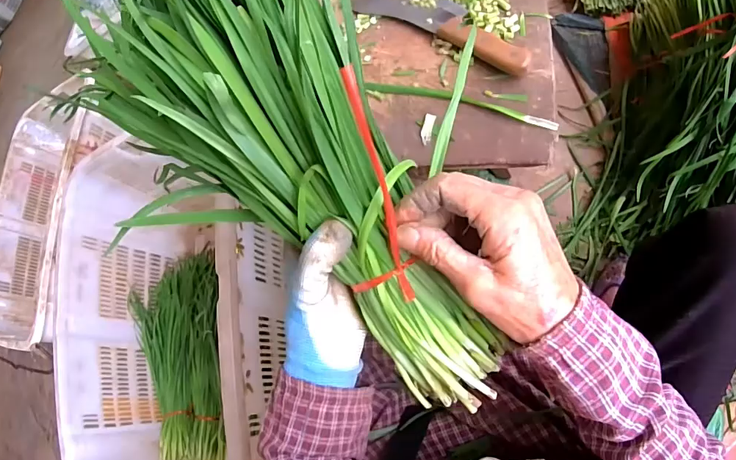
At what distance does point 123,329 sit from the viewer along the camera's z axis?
859mm

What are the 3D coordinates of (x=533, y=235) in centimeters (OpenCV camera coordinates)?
(8.9, 0.2, 23.2)

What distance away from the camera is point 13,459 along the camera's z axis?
1235 mm

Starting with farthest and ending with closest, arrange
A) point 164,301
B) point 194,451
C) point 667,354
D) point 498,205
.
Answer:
point 164,301, point 194,451, point 667,354, point 498,205

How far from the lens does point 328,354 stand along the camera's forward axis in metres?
0.315

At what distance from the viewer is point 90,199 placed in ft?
2.752

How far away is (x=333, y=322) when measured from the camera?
0.314m

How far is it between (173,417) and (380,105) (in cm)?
75.1

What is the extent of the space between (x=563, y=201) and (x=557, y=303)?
1.923ft

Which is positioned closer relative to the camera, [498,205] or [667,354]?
[498,205]

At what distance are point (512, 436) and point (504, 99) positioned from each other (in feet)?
1.102

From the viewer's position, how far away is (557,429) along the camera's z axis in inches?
14.05

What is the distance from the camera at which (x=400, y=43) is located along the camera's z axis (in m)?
0.517

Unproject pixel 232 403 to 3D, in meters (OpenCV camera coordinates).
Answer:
(-0.173, 0.216, 0.524)

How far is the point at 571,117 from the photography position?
78.6 centimetres

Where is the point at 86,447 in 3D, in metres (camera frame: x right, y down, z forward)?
(-0.550, 0.403, 0.671)

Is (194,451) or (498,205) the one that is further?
(194,451)

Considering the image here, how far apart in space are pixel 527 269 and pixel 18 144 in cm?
142.4

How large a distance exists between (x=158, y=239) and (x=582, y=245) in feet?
3.045

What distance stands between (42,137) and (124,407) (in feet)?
2.916

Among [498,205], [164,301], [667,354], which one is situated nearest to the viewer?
[498,205]

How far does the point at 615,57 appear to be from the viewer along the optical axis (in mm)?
768
